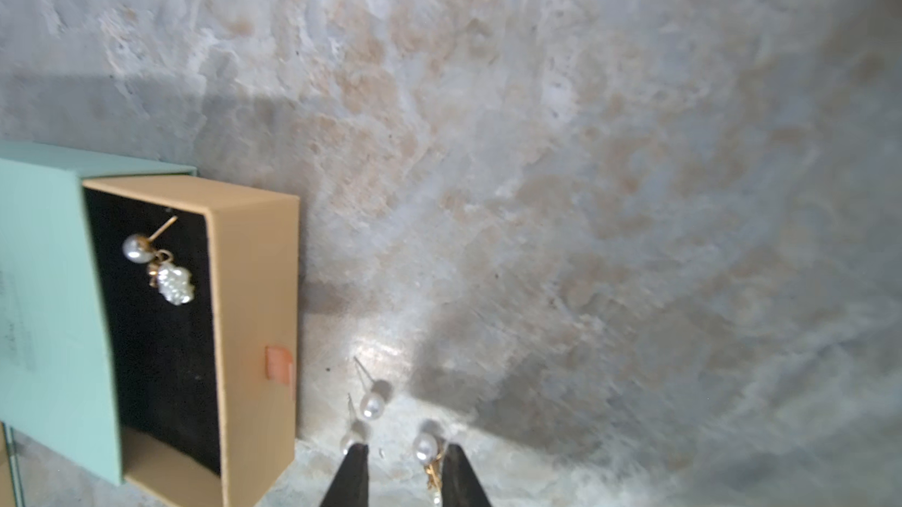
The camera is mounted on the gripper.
Q: Say the move that gets the fingers lined up with the mint-green drawer-style jewelry box at (22, 279).
A: 118mm right; 33mm down
B: 118mm right; 33mm up
C: 118mm left; 33mm down
D: 118mm left; 33mm up
A: D
Q: How far should the hand move laterally to line up with the gold post at (425, 448)? No need to be exact.
A: 4mm right
Q: how far do I still have to push forward to be even with the gold post at (425, 448)
No need to be exact.
A: 14mm
Q: Would the gripper still be short of the mint-green drawer-style jewelry box at (22, 279) after advancing 60mm in the direction it points?
A: Yes
B: No
A: B
